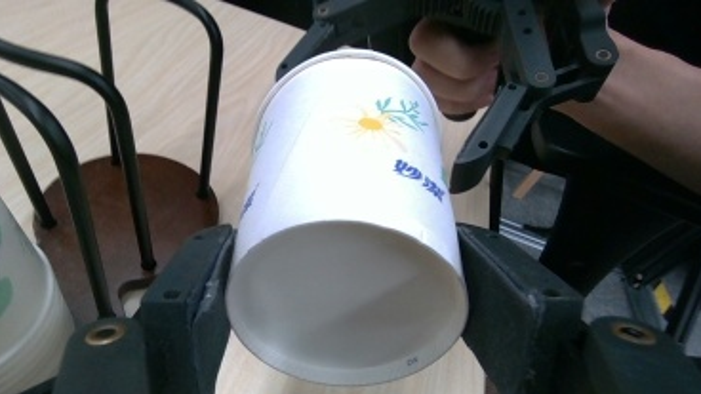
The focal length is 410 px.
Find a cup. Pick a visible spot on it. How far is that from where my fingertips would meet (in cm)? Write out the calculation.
Where the fingertips would meet: at (338, 255), depth ≈ 11.4 cm
Cup: at (349, 299), depth ≈ 8.2 cm
Ahead = object depth - fingertip depth = 8.2 - 11.4 = -3.2 cm
Right of the fingertips ≈ 0.0 cm
Down from the fingertips ≈ 0.7 cm
Total distance = sqrt(ahead^2 + right^2 + down^2) = sqrt((-3.2)^2 + 0.0^2 + 0.7^2) = 3.3 cm
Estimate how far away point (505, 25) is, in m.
0.164
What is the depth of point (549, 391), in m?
0.069
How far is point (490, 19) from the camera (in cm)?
17.4
